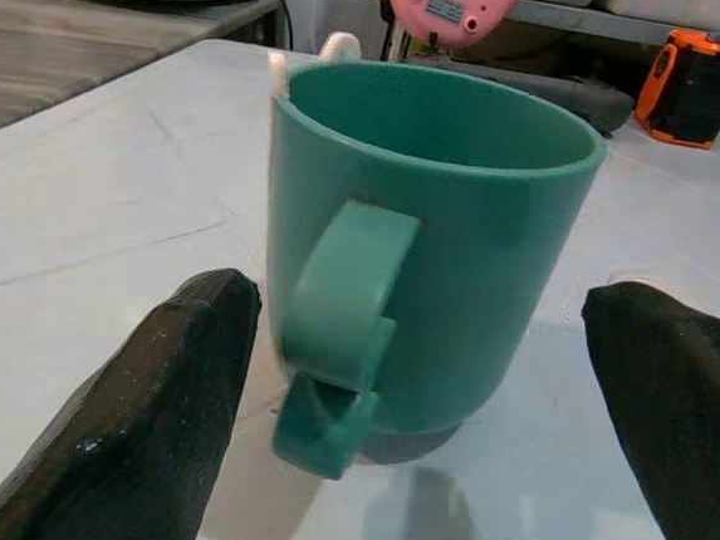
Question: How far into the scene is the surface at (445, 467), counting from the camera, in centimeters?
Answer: about 14.8 centimeters

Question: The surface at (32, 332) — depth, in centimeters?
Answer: about 17.1 centimeters

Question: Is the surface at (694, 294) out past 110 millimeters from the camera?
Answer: yes

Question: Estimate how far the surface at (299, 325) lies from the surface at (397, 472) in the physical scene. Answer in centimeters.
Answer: about 8.0 centimeters

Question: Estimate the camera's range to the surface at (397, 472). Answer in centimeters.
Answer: about 14.5 centimeters

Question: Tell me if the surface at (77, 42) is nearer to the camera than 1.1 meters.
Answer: yes

